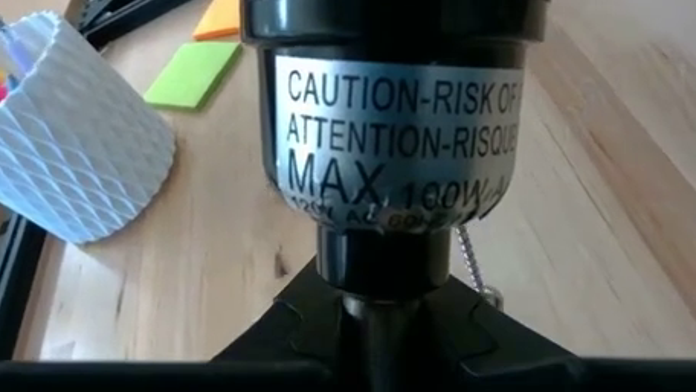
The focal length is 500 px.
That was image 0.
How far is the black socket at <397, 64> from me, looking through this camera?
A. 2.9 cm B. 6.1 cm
B.
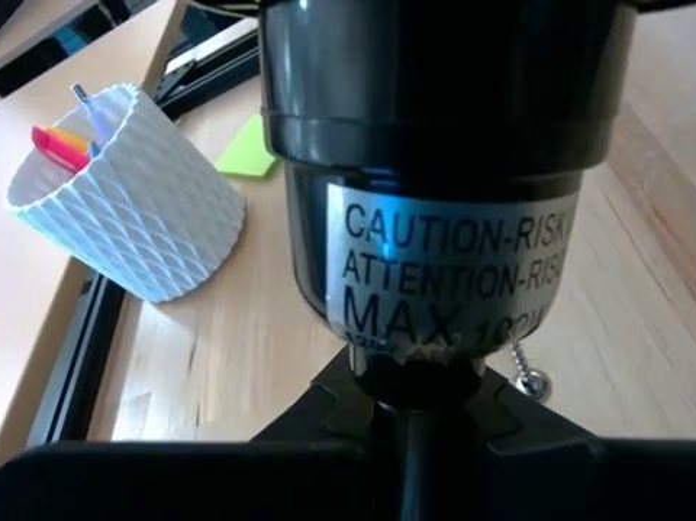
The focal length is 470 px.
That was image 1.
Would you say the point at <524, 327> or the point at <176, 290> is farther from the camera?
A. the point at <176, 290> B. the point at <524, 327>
A.
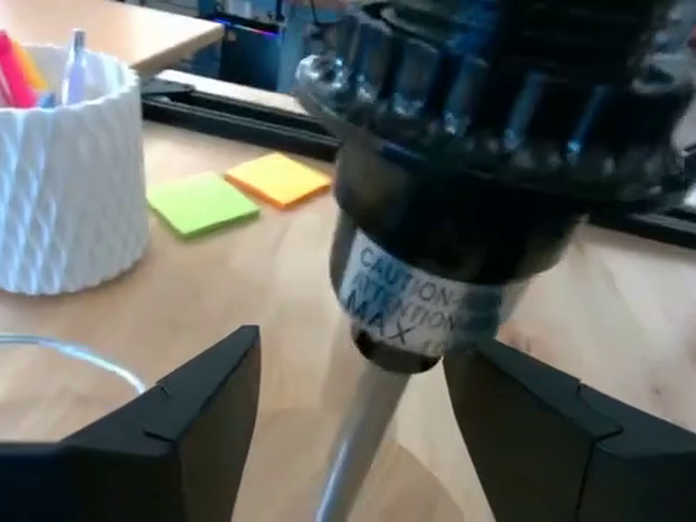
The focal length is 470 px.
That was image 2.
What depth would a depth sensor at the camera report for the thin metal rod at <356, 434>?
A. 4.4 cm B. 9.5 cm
B.
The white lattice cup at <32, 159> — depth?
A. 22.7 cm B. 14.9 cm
A.
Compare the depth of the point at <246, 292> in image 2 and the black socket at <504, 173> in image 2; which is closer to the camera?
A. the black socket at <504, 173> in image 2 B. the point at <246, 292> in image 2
A.
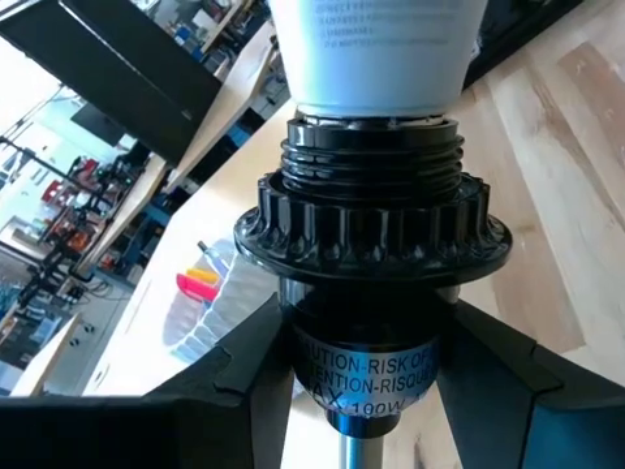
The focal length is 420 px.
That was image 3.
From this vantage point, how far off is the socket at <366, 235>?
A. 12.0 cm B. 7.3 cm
B.
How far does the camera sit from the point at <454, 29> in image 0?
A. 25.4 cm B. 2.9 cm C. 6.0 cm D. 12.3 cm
C.
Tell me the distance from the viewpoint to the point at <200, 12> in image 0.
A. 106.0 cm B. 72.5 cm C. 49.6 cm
C.
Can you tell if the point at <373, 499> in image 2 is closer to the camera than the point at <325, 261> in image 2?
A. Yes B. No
A.
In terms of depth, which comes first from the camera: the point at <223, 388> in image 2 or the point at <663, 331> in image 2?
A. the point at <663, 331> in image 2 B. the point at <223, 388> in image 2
B.
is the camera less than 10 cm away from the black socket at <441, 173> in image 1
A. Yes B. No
A.
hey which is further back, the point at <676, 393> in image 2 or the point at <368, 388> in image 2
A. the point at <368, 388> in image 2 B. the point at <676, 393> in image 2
B.
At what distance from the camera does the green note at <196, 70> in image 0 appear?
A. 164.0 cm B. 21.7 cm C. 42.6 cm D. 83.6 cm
C.
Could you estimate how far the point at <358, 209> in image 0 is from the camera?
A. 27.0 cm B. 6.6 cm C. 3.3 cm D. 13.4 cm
B.
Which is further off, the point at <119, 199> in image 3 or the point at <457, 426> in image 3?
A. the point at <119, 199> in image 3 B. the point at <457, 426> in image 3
A.
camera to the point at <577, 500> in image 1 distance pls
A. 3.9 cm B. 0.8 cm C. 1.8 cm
A.
